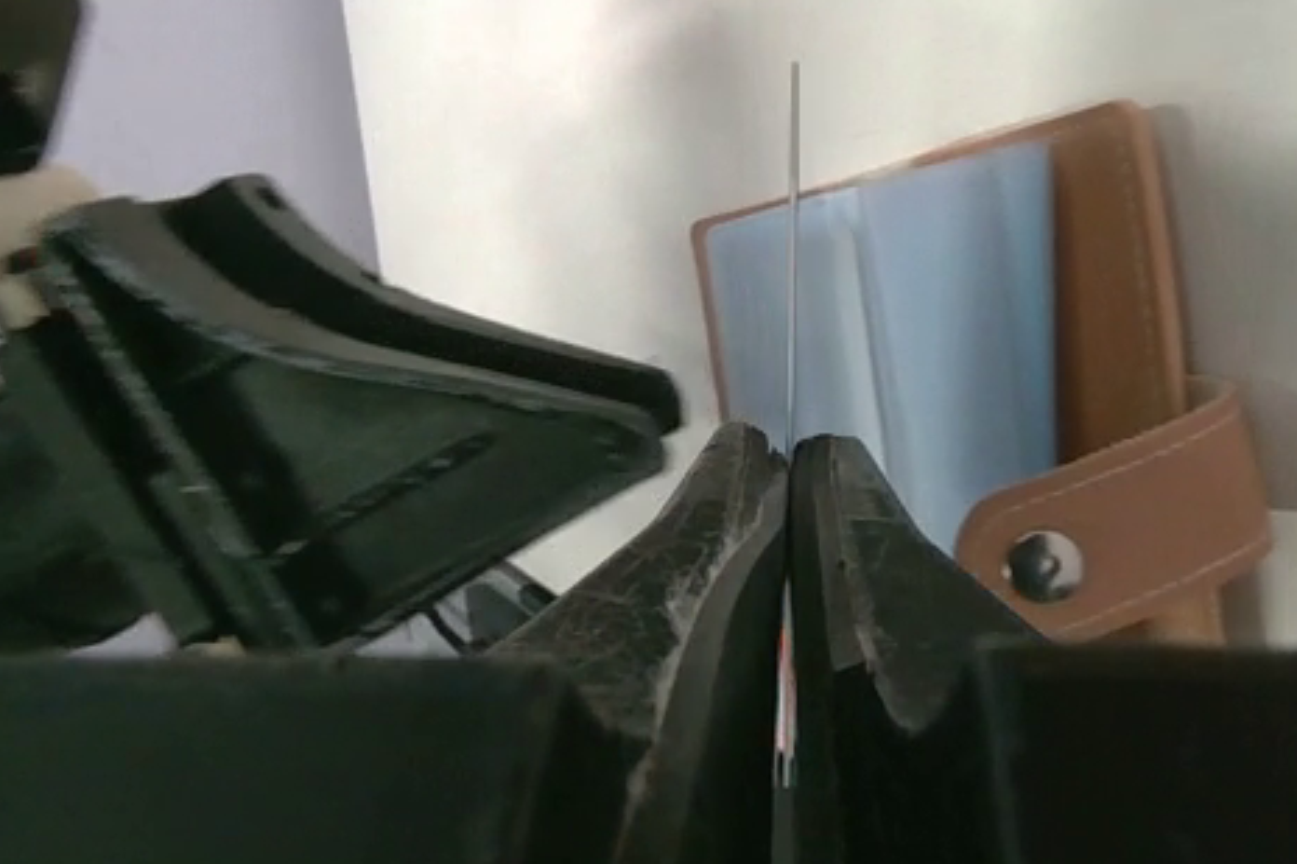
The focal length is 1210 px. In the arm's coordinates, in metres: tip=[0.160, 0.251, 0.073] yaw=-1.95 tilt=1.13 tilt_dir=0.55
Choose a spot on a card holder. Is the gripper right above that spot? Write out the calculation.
Card holder: at (1111, 543)
Going straight down, the gripper lands at: (1149, 379)
Gap right in the image ≈ 0.016 m, ignoring height (the point only appears left of the landing spot because of the viewpoint)
Gap up in the image ≈ -0.014 m
Image right, in the arm's axes = (cos(yaw), sin(yaw)) = (cos(-1.95), sin(-1.95)) = (-0.370, -0.929)
Image up, in the arm's axes = (-sin(yaw), cos(yaw)) = (0.929, -0.370)
Move = gap right × image right + gap up × image up = 0.016 × (-0.370, -0.929) + (-0.014) × (0.929, -0.370) = (-0.019, -0.010) m
Goal = tip + move = (0.160, 0.251) + (-0.019, -0.010) = (0.141, 0.241) m
Length of the move = √((-0.019)² + (-0.010)²) = 0.021 m
Lined up (within 0.02 m)? 0.021 ≥ 0.02, so no
